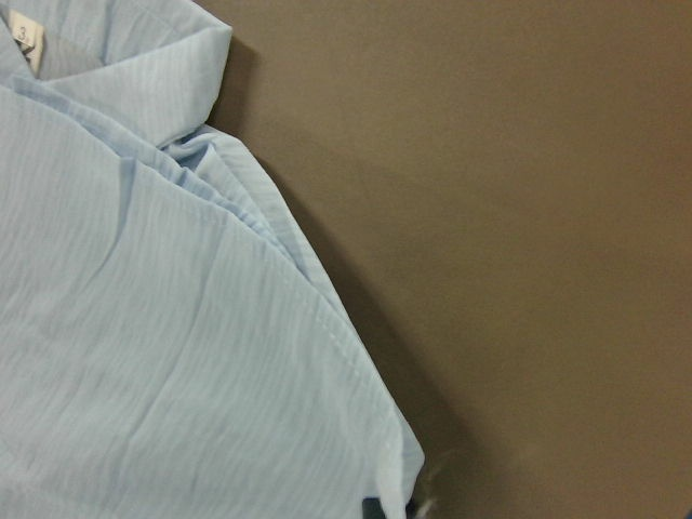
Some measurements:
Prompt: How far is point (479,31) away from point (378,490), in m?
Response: It comes to 0.160m.

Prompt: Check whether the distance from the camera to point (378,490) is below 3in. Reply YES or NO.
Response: NO

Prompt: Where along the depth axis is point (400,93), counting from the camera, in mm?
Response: 187mm from the camera.

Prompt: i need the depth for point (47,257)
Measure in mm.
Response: Looks like 234mm.

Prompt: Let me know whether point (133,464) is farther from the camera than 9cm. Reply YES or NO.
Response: YES

